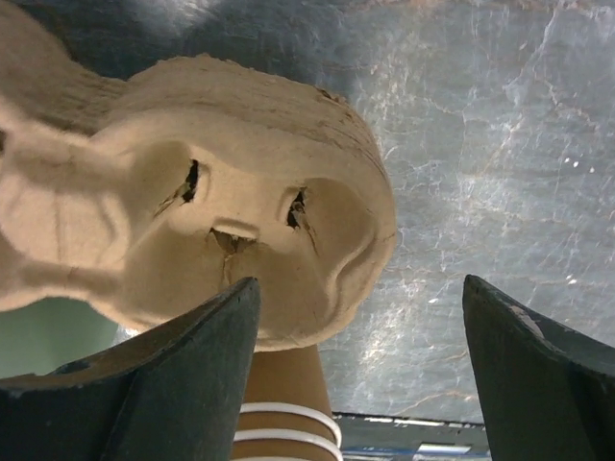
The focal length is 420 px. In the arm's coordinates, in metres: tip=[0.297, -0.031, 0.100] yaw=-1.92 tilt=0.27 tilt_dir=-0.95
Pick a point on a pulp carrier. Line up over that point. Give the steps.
Pulp carrier: at (191, 212)
Where the gripper would land: (355, 262)
Error right in the image ≈ -0.063 m
Error up in the image ≈ 0.008 m
Image right, in the arm's axes = (cos(yaw), sin(yaw)) = (cos(-1.92), sin(-1.92)) = (-0.342, -0.940)
Image up, in the arm's axes = (-sin(yaw), cos(yaw)) = (0.940, -0.342)
Move = error right * image right + error up * image up = -0.063 * (-0.342, -0.940) + 0.008 * (0.940, -0.342) = (0.029, 0.056) m
Goal = tip + move = (0.297, -0.031) + (0.029, 0.056) = (0.326, 0.025) m
Distance to move = sqrt(0.029^2 + 0.056^2) = 0.063 m
Lined up before moving (within 0.02 m)? 0.063 >= 0.02, so no
